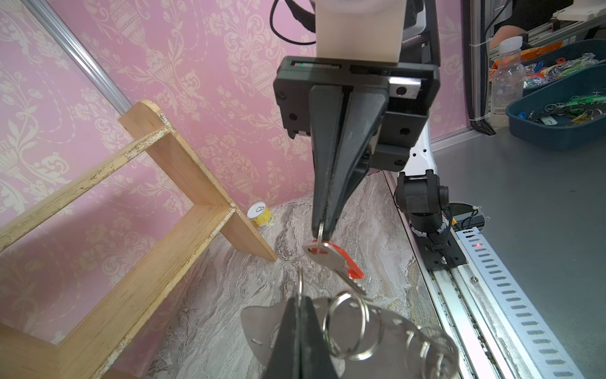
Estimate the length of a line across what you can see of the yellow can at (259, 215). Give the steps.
Real span ≈ 9.3 cm
Edge pixels: (253, 205), (267, 227)
Apparent span = √((267 - 253)² + (227 - 205)²) = 26 px
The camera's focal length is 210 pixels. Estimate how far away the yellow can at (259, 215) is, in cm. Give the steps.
Distance from the camera = focal length · real span / apparent span = 210 · 9.3 / 26 = 75.1 cm
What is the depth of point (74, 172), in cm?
55.9
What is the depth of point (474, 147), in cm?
59.0
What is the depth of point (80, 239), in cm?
53.4
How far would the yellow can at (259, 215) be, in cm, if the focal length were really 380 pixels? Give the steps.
Distance from the camera = focal length · real span / apparent span = 380 · 9.3 / 26 = 135.9 cm
